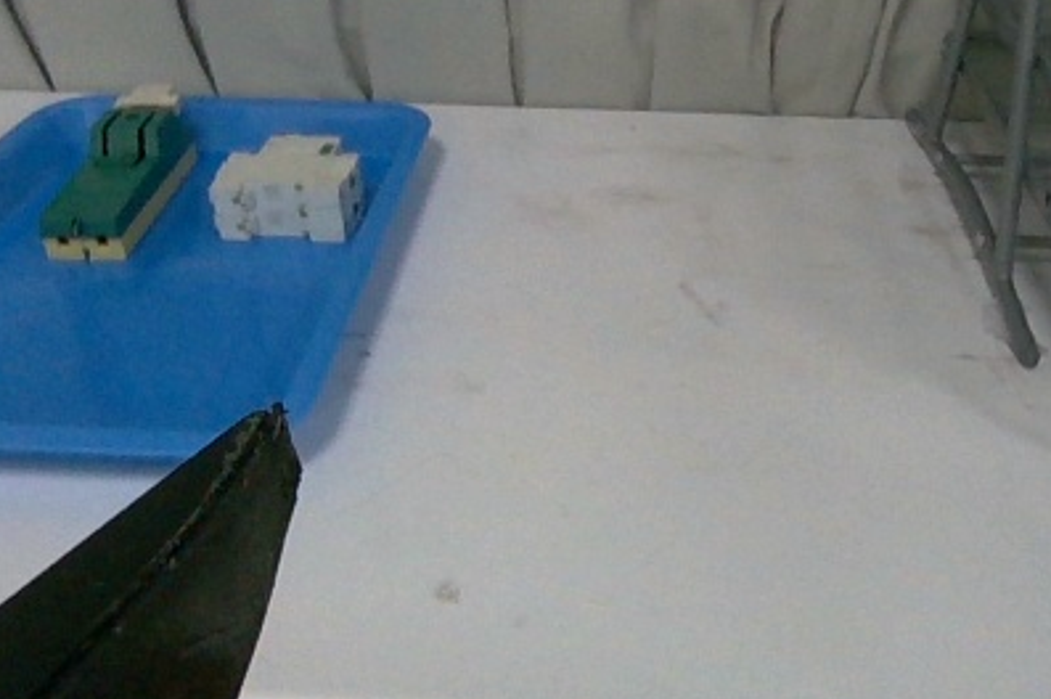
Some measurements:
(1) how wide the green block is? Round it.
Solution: My estimate is 6 cm.
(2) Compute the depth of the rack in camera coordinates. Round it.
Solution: Maybe 54 cm.
